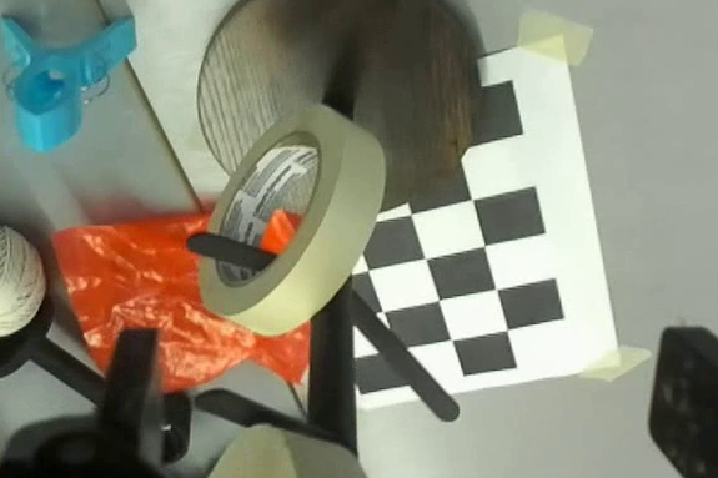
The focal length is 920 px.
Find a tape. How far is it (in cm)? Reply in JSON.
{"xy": [553, 36], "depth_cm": 53.3}
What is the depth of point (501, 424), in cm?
73.9
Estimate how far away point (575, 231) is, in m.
0.615
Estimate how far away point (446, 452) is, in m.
0.769
